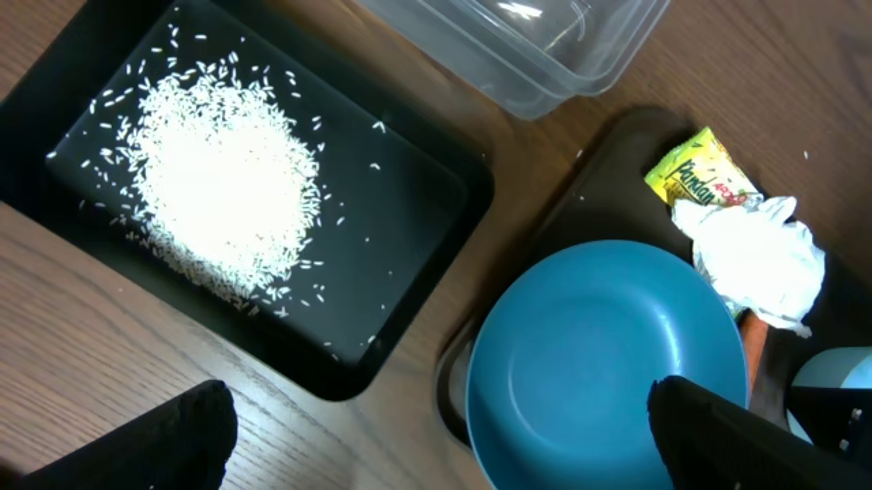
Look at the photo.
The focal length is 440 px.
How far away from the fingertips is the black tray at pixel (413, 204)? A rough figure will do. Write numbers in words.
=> two hundred thirty-nine millimetres
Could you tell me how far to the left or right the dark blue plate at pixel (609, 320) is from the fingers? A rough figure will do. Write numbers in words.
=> right one hundred thirty-two millimetres
